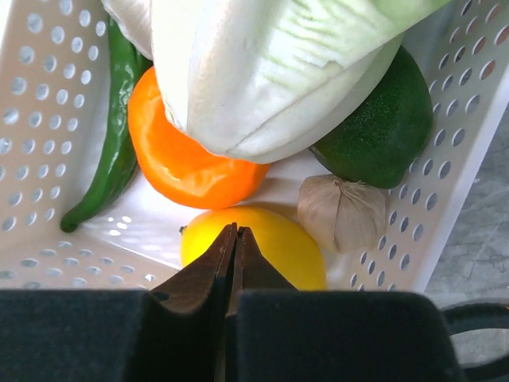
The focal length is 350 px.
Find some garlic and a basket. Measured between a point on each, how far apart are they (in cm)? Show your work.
Garlic: at (341, 206), depth ≈ 17.9 cm
Basket: at (32, 151), depth ≈ 18.4 cm
Offset in the image plane ≈ 16.7 cm
Depth offset = 18.4 - 17.9 = 0.5 cm
Straight-line distance = √(offset in the image plane² + depth offset²) = √(16.7² + 0.5²) = 16.7 cm
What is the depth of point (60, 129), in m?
0.20
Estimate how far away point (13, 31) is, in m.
0.15
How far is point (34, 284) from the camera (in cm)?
16.7
